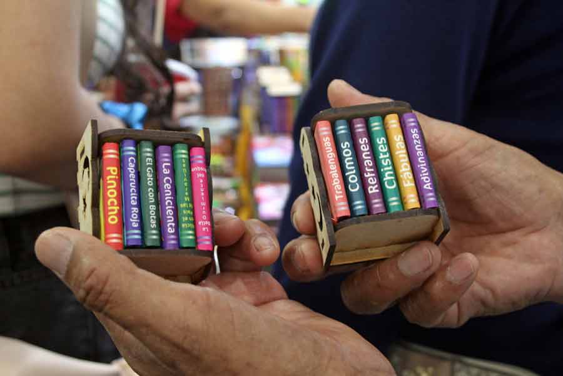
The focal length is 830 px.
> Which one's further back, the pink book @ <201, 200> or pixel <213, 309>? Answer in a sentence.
Ranking the pink book @ <201, 200> and pixel <213, 309> by depth, the farther comes out as the pink book @ <201, 200>.
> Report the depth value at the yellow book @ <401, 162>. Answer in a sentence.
The scene depth at the yellow book @ <401, 162> is 373 mm.
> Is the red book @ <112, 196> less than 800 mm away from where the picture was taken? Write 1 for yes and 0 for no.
1
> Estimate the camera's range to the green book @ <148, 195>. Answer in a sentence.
The depth of the green book @ <148, 195> is 356 mm.
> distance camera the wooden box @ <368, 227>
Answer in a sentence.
The distance from the camera to the wooden box @ <368, 227> is 367 mm.
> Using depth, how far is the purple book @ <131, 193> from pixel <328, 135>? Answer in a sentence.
The estimated distance from pixel <328, 135> to the purple book @ <131, 193> is 92 mm.
